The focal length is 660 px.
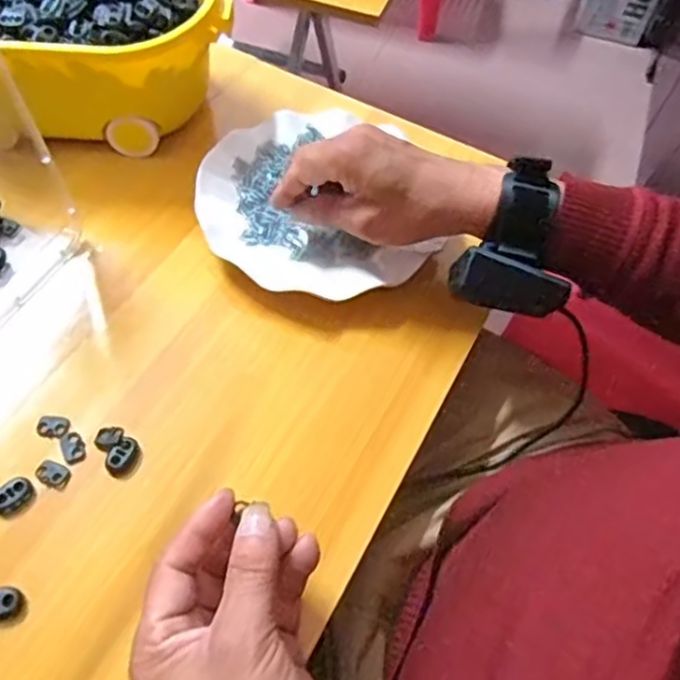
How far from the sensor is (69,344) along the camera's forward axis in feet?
1.418

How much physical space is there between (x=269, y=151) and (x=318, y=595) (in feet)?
1.071

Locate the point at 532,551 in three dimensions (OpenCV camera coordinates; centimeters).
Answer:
(9.6, 10.5, 35.0)

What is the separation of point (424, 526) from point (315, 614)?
91mm

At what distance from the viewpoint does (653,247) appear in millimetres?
425

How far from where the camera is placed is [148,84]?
18.69 inches

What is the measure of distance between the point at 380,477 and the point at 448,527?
0.161 ft

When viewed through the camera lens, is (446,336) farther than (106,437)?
Yes

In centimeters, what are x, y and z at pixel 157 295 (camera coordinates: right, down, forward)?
(-12.8, -3.2, 45.6)

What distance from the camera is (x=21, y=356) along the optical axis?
1.395 ft

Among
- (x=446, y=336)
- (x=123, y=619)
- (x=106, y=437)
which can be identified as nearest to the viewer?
(x=123, y=619)

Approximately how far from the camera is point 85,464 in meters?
0.388

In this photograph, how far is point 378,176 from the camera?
1.304ft

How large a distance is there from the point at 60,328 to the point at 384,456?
231mm

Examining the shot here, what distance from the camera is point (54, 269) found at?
45.8cm

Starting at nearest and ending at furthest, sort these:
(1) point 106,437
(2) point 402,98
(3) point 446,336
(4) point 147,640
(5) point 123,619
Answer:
1. (4) point 147,640
2. (5) point 123,619
3. (1) point 106,437
4. (3) point 446,336
5. (2) point 402,98

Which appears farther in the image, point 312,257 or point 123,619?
point 312,257

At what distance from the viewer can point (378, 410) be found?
0.439 metres

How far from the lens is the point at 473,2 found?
1465 millimetres

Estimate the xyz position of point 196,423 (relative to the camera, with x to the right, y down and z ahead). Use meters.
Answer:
(-0.088, 0.050, 0.408)

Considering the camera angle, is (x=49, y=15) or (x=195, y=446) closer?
(x=195, y=446)

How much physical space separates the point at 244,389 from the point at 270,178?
6.91 inches

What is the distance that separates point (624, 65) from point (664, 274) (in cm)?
132.5
